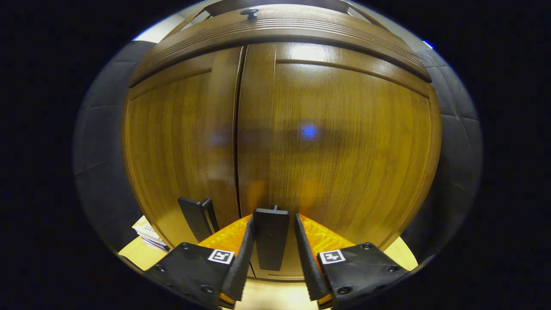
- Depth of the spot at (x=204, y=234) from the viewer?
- Around 0.119 m.
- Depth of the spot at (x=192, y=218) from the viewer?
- Around 0.116 m.
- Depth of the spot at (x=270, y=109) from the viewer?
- Around 0.111 m.
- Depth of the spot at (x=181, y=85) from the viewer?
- Around 0.108 m.
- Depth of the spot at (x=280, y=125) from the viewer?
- Around 0.115 m.
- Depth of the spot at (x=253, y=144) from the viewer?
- Around 0.122 m.
